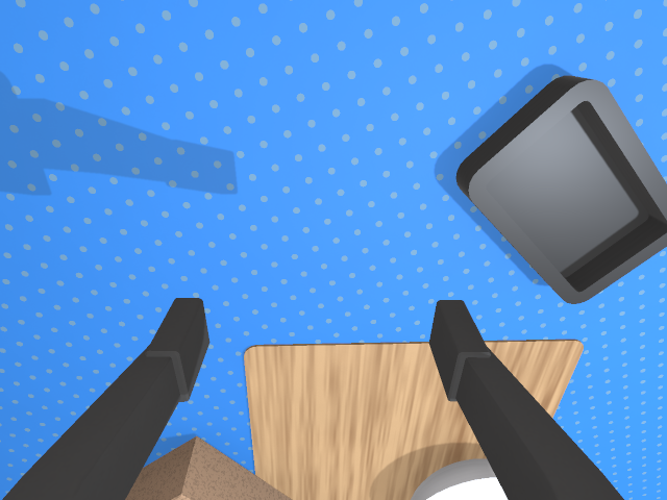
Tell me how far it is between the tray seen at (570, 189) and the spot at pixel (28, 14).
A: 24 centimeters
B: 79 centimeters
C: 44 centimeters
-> A
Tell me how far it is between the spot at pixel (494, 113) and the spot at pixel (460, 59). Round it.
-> 3 centimeters
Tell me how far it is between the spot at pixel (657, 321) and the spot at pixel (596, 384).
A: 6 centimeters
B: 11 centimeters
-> A
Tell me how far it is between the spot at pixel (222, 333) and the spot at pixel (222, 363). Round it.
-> 2 centimeters
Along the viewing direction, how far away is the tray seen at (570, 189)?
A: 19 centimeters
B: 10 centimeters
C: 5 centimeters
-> A
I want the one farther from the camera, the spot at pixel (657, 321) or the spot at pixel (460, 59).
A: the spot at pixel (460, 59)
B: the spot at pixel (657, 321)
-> B
